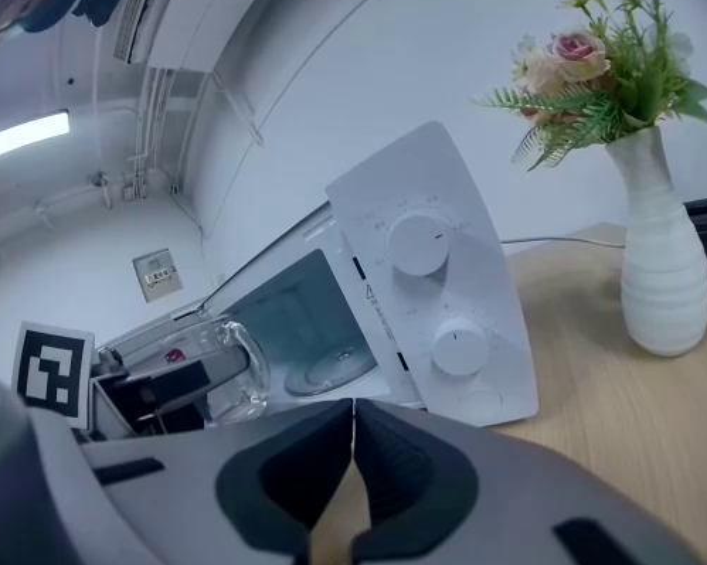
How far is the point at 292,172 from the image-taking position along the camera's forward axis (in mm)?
1261

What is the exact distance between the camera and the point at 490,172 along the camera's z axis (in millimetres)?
677

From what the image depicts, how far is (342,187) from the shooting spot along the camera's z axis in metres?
0.15

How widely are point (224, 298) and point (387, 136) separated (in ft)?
3.11

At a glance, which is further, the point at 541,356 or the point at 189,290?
the point at 189,290

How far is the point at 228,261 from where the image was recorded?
223.5 centimetres

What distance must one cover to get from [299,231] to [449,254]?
0.486ft

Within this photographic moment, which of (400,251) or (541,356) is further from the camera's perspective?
(541,356)

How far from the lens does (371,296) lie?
0.20 meters

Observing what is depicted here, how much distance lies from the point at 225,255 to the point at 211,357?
2.52 meters

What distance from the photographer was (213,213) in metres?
2.15

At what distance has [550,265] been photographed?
406 mm

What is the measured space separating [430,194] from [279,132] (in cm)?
153.1

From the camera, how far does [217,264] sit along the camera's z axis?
2.48 metres

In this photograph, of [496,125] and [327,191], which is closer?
[327,191]

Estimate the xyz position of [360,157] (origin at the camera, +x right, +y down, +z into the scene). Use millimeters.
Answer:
(34, -609, 971)

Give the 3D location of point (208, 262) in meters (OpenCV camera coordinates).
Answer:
(-1.922, -0.284, 2.543)

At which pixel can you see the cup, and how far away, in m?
[210, 370], 0.136 m
